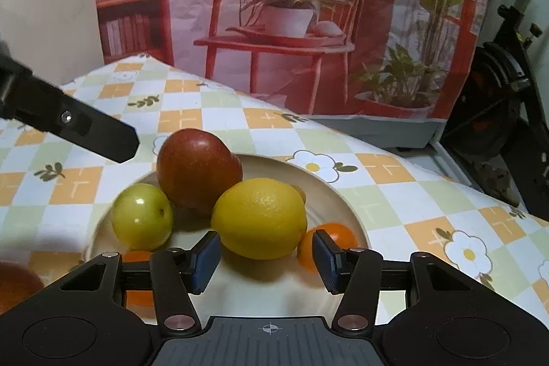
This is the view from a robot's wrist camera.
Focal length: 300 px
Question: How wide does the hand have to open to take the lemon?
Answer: I'd put it at 6.1 cm.

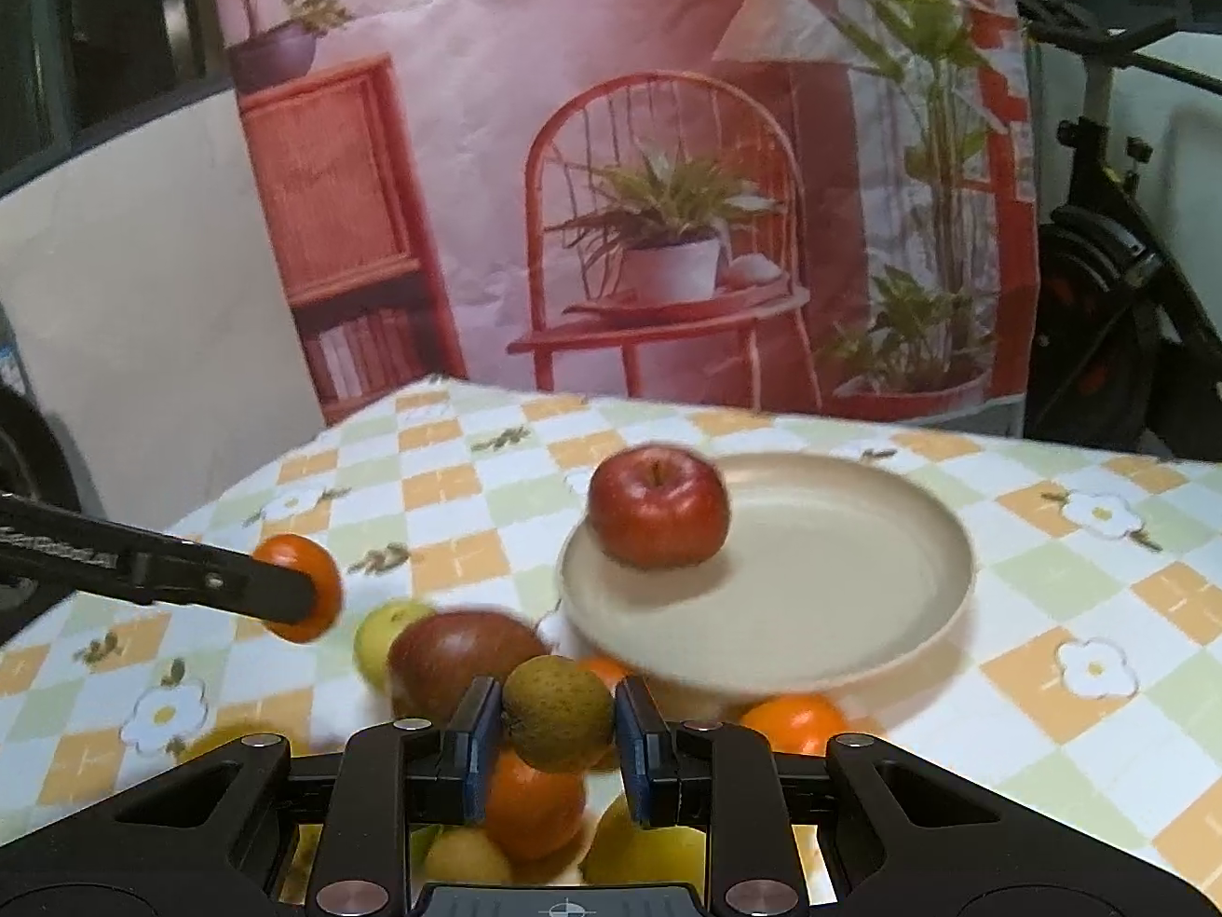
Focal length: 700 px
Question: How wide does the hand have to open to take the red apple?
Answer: I'd put it at 6.9 cm.

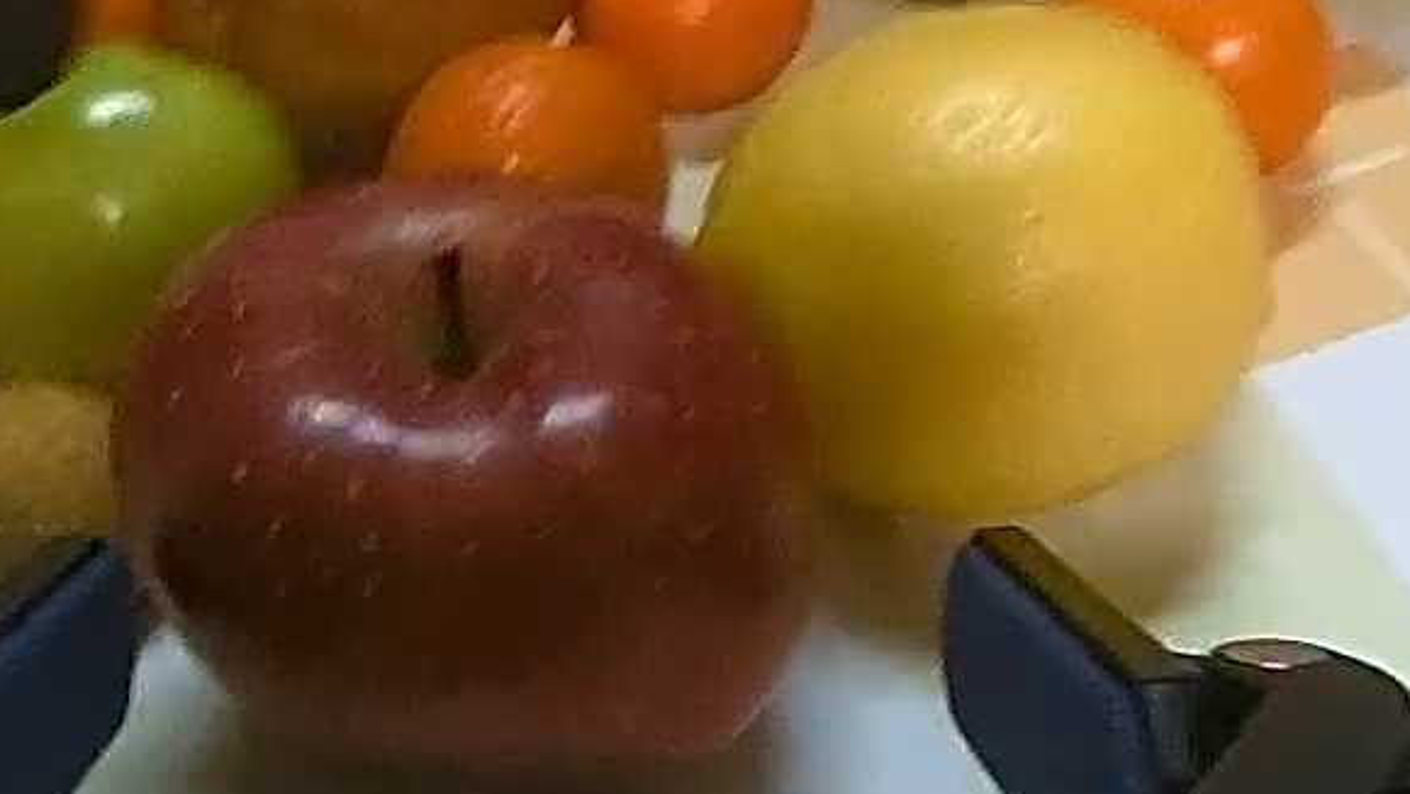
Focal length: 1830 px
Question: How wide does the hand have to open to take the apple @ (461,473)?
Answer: I'd put it at 6.4 cm.

